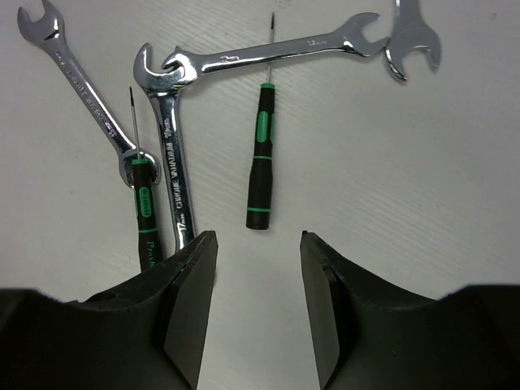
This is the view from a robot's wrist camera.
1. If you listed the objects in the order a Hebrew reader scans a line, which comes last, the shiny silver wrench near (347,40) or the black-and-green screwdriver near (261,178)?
the black-and-green screwdriver
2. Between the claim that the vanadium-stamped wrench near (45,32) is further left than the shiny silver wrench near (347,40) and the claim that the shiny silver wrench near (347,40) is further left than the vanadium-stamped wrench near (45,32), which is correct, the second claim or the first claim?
the first claim
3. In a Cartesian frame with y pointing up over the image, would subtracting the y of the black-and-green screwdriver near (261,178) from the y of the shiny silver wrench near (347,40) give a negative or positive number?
positive
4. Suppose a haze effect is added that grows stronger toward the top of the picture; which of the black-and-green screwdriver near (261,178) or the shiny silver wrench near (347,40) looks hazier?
the shiny silver wrench
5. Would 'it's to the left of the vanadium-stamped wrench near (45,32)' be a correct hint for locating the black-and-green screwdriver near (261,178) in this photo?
no
